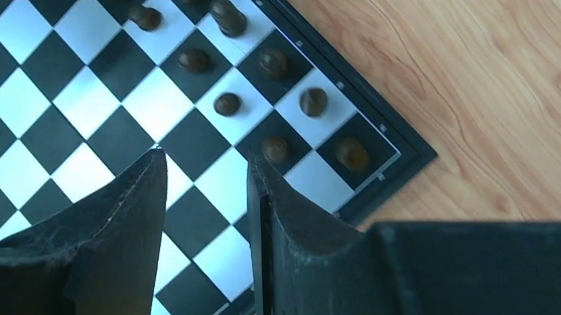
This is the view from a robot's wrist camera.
If we only count the gripper's forward direction, how far is the dark pawn @ (231, 20) from the fingertips? Give it in centimeters. Write numbers in words. eleven centimetres
Side offset from my fingertips to the dark pawn @ (231, 20)? Give it in centimeters. Write numbers in words. right: one centimetre
How far must I translate sideways so my jaws align with the chessboard @ (109, 43)? Give it in centimeters. Write numbers in words. left: seven centimetres
Give the along-axis distance from the fingertip plane to the chessboard @ (109, 43). Give it in centimeters. Write numbers in words. fourteen centimetres
